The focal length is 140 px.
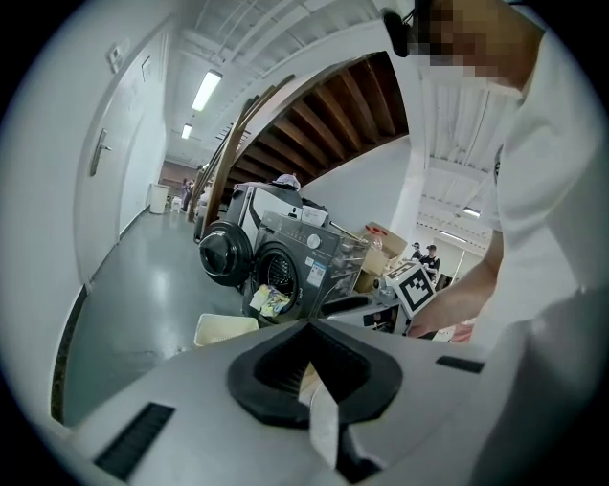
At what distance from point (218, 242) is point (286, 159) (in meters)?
1.666

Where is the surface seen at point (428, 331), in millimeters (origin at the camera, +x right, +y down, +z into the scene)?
(220, 157, 184)

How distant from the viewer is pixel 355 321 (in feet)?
0.706

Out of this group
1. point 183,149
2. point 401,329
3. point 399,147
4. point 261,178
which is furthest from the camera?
point 183,149

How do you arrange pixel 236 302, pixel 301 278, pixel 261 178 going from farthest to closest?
pixel 261 178 → pixel 236 302 → pixel 301 278

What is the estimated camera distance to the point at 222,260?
0.861 m

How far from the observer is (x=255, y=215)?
1217 mm

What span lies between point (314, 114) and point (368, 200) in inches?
51.33

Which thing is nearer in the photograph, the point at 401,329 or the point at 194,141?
the point at 401,329

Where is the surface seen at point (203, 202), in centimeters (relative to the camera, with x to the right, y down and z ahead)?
(-164.9, -66.9, 204.5)

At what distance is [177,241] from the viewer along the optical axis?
6.268 ft

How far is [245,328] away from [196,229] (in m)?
2.049

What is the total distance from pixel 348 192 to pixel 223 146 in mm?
2204

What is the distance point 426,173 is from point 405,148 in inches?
37.09

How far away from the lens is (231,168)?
1.840 metres

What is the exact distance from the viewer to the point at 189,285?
1125 mm

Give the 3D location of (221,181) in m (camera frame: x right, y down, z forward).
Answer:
(-1.153, -0.864, 1.773)

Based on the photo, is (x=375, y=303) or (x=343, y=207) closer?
(x=375, y=303)

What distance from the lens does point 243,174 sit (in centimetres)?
210.6

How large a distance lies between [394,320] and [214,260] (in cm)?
108.3

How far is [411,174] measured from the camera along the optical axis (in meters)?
1.696

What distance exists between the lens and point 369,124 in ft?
4.623

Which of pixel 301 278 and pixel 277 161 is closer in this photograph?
pixel 301 278
